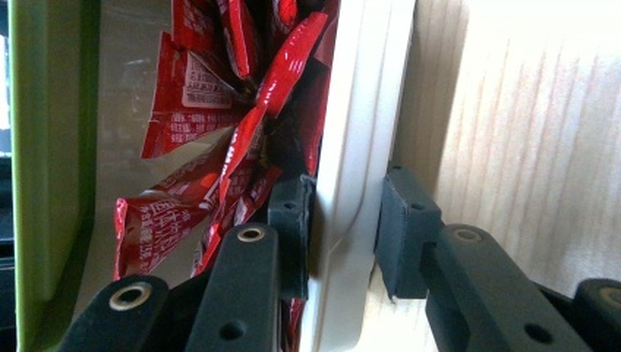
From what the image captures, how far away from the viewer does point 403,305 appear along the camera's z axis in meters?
0.137

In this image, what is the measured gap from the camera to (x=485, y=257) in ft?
0.210

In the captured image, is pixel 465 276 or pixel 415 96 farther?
pixel 415 96

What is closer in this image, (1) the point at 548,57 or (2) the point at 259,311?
(2) the point at 259,311

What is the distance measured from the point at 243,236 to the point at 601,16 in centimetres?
10.8

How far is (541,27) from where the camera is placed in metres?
0.095

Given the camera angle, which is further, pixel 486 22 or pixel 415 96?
pixel 415 96

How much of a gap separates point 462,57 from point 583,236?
0.230ft

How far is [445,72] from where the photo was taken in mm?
123

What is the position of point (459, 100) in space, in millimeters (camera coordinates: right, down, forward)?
(55, -28, 118)

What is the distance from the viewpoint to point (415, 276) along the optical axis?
7.8 centimetres

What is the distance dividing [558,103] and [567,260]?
0.045 m

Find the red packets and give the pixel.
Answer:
(208, 123)

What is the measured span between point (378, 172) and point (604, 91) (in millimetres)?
61

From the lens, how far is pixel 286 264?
3.18 inches

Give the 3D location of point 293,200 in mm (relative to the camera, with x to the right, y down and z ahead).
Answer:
(-4, 6, 83)

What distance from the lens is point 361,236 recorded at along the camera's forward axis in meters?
0.089

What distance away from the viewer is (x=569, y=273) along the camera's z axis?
0.089 m
